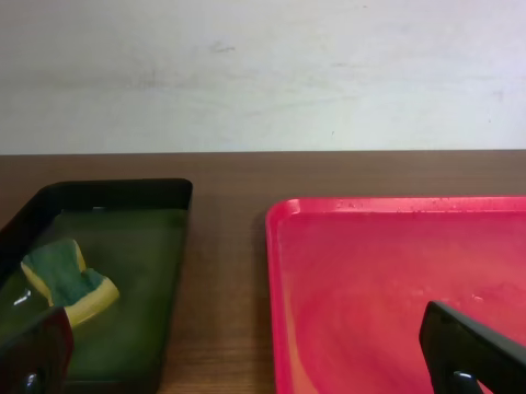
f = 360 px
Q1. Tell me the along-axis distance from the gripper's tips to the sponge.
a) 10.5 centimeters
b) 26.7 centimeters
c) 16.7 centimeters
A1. c) 16.7 centimeters

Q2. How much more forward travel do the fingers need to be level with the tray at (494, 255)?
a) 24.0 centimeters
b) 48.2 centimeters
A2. a) 24.0 centimeters

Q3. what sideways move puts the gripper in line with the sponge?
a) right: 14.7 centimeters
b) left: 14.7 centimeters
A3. b) left: 14.7 centimeters

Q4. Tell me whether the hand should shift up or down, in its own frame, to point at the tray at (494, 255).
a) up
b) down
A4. b) down

